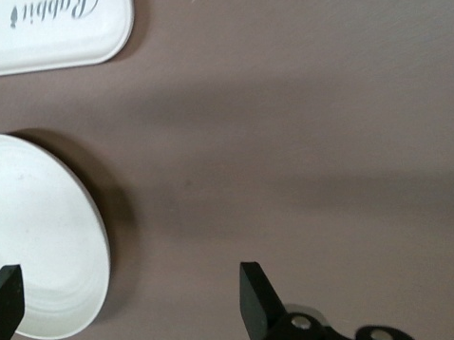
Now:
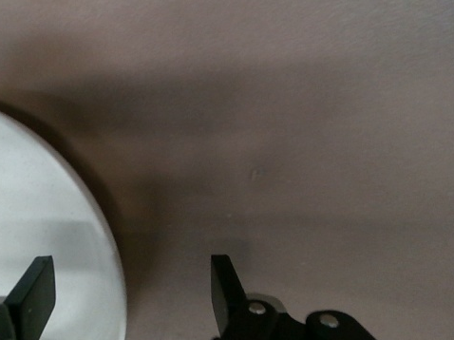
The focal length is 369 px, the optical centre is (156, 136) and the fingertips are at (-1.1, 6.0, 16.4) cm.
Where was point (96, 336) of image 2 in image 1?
[91, 285]
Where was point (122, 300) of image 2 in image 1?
[106, 259]
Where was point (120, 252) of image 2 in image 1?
[107, 231]
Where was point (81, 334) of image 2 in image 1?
[81, 284]
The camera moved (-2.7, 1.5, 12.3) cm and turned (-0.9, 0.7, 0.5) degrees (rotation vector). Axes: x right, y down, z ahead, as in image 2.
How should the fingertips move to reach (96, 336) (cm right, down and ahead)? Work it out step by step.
Match in image 1: (91, 285)
Lens distortion: small
With the camera's turn undone = (91, 285) rotated by (0.9, -0.7, -0.5) degrees = (88, 279)
Shift in y = 279 - 336 = -57 px
Pixels from centre = 279 - 136 = 143 px
Depth = (focal length * move down - pixels from centre * move ahead) / shift = (369 * 1.5 - 143 * 12.3) / (-57) = (553.5 - 1758.9) / (-57) = -1205.4 / (-57) = 21.1 cm
Right of the camera = (x - centre x) * depth / focal length = (96 - 156) * 21.1 / 369 = -3.4 cm
Down from the camera = (y - centre y) * depth / focal length = (336 - 136) * 21.1 / 369 = 11.4 cm
Offset = (right, down, depth) - fingertips = (-3.4, 11.4, 21.1) - (-1.1, 6.0, 16.4) = (-2.3, 5.4, 4.7) cm
Between the fingers? no
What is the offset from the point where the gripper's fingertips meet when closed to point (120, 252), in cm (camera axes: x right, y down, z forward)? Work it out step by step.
Match in image 1: (107, 231)
Lens distortion: small
With the camera's turn undone = (107, 231) rotated by (0.9, -0.7, -0.5) degrees = (103, 225)
Shift in y = 225 - 252 = -27 px
Pixels from centre = 225 - 136 = 89 px
Depth = (focal length * move down - pixels from centre * move ahead) / shift = (369 * 1.5 - 89 * 12.3) / (-27) = (553.5 - 1094.7) / (-27) = -541.2 / (-27) = 20.0 cm
Right of the camera = (x - centre x) * depth / focal length = (120 - 156) * 20.0 / 369 = -2.0 cm
Down from the camera = (y - centre y) * depth / focal length = (252 - 136) * 20.0 / 369 = 6.3 cm
Offset = (right, down, depth) - fingertips = (-2.0, 6.3, 20.0) - (-1.1, 6.0, 16.4) = (-0.9, 0.3, 3.6) cm
Between the fingers? no
